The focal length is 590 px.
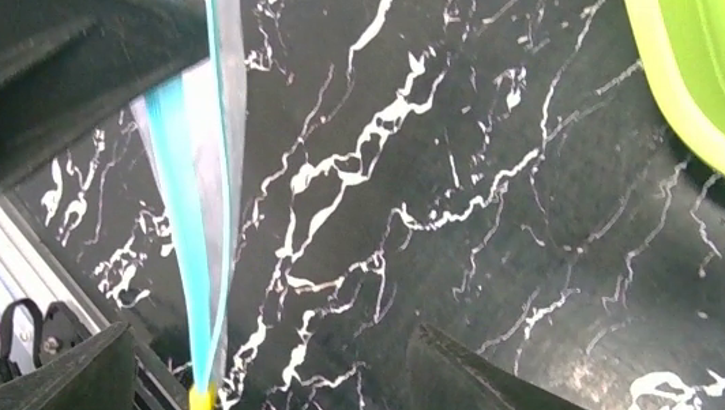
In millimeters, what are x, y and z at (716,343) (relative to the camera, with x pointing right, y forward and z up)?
(146, 263, -59)

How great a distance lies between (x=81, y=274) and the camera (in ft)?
1.59

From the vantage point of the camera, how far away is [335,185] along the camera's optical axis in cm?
35.9

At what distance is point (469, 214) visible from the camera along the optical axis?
31.7 cm

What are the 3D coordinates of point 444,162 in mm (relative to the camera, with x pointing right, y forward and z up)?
(42, 325, 22)

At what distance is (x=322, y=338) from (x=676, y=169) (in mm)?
203

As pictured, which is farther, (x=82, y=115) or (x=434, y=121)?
(x=434, y=121)

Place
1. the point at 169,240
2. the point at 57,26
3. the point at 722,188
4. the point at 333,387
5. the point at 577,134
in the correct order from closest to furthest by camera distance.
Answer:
1. the point at 57,26
2. the point at 722,188
3. the point at 577,134
4. the point at 333,387
5. the point at 169,240

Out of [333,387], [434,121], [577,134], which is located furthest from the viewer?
[333,387]

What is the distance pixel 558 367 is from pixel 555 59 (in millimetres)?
146

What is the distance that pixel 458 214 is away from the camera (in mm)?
321

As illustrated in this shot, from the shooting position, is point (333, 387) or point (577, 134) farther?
point (333, 387)

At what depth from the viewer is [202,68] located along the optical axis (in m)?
0.17

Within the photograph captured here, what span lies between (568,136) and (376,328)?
14.2 centimetres

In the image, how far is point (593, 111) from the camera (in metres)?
0.29

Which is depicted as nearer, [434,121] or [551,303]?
[551,303]

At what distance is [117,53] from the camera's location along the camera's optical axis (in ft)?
0.49

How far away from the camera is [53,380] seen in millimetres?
94

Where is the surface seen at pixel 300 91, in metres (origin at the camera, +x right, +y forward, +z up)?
(-0.040, 0.374, 0.070)

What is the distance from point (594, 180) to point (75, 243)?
41.1 cm

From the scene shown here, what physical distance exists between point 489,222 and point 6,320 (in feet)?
1.43

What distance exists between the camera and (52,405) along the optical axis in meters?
0.09

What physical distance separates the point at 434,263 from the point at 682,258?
112 millimetres
